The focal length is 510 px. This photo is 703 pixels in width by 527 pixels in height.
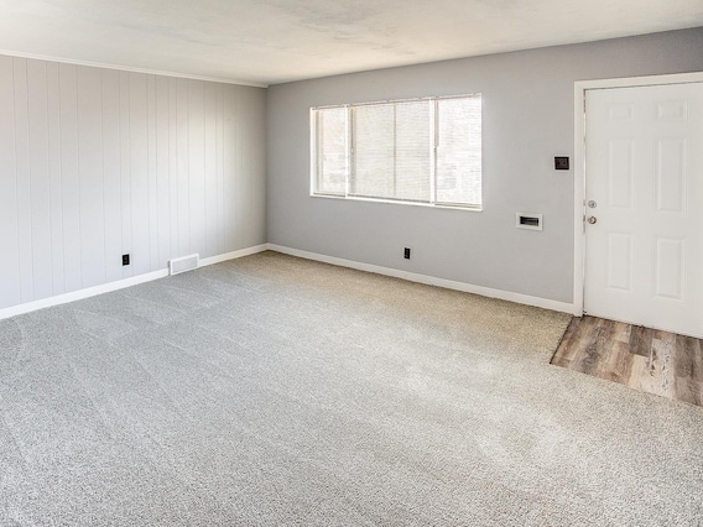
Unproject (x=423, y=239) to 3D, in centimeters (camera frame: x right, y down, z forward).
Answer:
(81, -27, 564)

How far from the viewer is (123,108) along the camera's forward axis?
543 centimetres

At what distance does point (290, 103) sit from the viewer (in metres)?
6.75

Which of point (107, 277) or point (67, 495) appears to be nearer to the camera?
point (67, 495)

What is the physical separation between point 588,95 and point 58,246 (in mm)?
5130

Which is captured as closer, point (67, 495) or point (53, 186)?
point (67, 495)

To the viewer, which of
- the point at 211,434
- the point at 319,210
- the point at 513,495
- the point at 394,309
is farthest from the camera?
the point at 319,210

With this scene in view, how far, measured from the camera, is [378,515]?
2085 mm

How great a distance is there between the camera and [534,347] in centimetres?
389

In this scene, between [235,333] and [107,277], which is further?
[107,277]

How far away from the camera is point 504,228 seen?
4.97m

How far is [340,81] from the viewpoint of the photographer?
20.0 ft

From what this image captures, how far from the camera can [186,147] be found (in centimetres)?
611

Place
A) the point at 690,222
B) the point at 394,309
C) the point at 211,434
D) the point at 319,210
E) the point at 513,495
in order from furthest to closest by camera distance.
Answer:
the point at 319,210, the point at 394,309, the point at 690,222, the point at 211,434, the point at 513,495

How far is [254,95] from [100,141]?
2.27 metres

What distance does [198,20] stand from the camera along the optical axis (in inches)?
135

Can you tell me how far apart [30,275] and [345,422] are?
3.71 meters

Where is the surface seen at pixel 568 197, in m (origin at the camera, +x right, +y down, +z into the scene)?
(1.95, -0.59, 4.52)

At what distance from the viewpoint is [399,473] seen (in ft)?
7.74

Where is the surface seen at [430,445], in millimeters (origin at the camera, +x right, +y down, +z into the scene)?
(403, 934, 2585)

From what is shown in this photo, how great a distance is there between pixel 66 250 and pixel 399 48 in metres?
3.77

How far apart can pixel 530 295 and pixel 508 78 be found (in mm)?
2066

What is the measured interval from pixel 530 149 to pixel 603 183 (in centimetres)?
73
